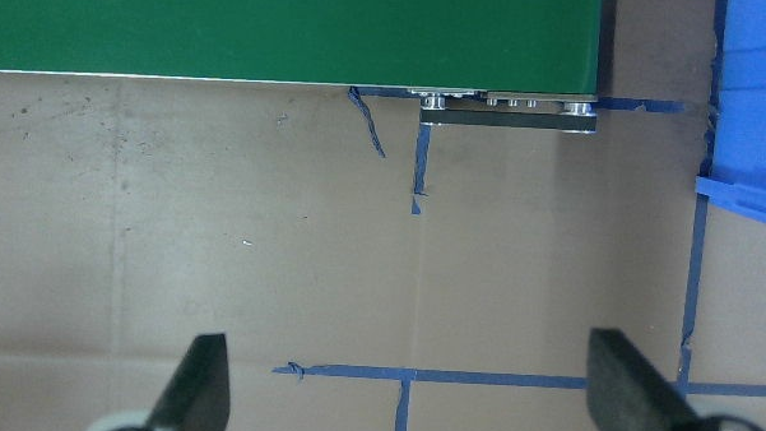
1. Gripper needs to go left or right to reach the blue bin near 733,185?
In this image, the blue bin near 733,185 sits on the gripper's right.
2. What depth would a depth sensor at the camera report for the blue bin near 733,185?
The blue bin near 733,185 lies at roughly 44.5 cm from the camera.
